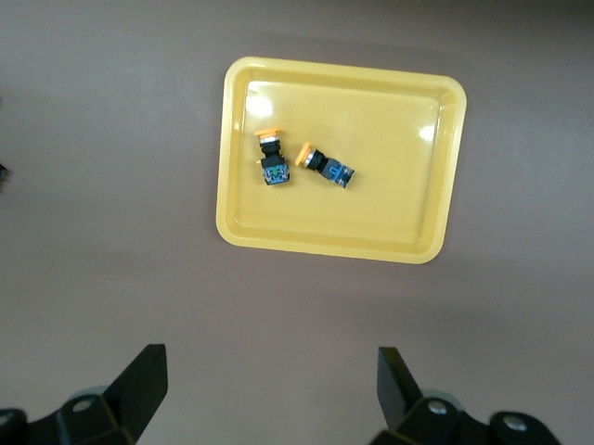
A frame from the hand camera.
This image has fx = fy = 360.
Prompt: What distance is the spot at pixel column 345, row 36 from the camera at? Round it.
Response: About 51 centimetres

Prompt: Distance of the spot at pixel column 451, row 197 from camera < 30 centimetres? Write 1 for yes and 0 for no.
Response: 0

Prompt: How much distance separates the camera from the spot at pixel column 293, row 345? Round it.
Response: About 58 centimetres

